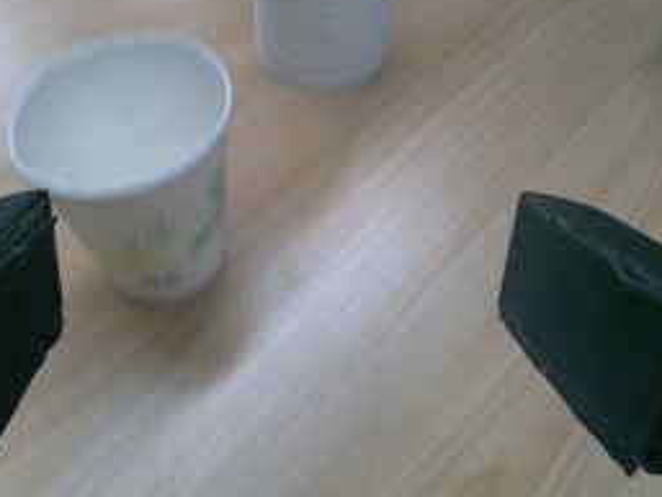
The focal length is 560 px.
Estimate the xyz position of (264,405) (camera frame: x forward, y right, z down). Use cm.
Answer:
(19.6, -2.4, 5.5)

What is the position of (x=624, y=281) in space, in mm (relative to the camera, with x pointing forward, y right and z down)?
(80, 38, 4)

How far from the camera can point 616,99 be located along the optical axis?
29.8 cm

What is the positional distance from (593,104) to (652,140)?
3.1 centimetres

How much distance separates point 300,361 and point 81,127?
115 mm

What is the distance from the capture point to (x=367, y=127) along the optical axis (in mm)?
277

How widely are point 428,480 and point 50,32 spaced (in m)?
0.31

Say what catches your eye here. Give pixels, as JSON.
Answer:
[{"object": "cup", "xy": [132, 158]}]

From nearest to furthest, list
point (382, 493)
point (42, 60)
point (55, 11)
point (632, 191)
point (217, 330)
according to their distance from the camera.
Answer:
1. point (382, 493)
2. point (217, 330)
3. point (632, 191)
4. point (42, 60)
5. point (55, 11)

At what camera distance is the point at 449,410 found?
0.659 feet

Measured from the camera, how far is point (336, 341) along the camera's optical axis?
212 millimetres

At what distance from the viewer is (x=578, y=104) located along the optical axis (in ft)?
0.96

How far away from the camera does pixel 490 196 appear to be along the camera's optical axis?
25.6 centimetres

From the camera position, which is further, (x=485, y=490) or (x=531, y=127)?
(x=531, y=127)

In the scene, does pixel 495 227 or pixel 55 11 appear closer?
pixel 495 227

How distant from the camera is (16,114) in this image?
0.528 feet

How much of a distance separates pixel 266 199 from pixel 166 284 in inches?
2.56

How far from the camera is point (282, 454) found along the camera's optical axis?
187mm
